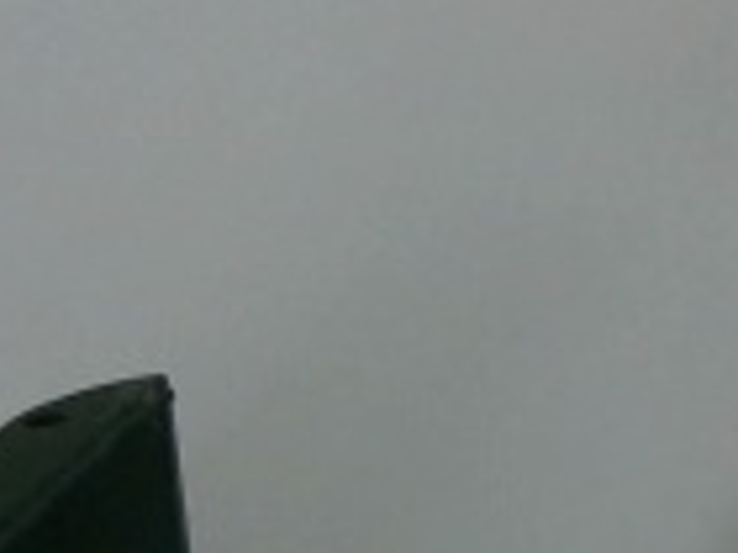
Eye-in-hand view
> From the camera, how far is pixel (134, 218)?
238 millimeters.
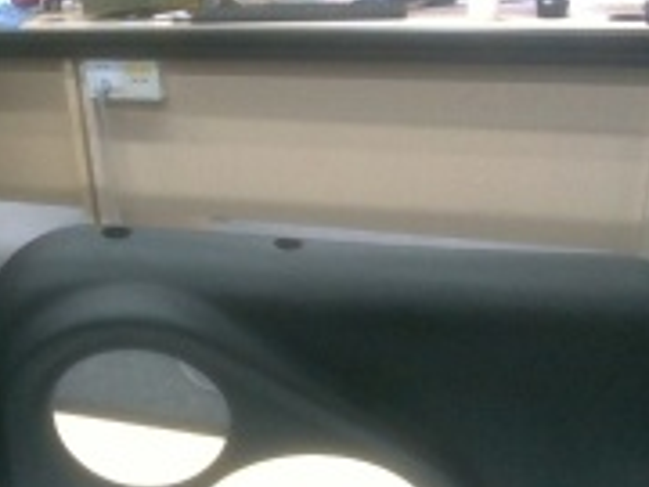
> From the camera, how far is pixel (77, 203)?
1781 millimeters.
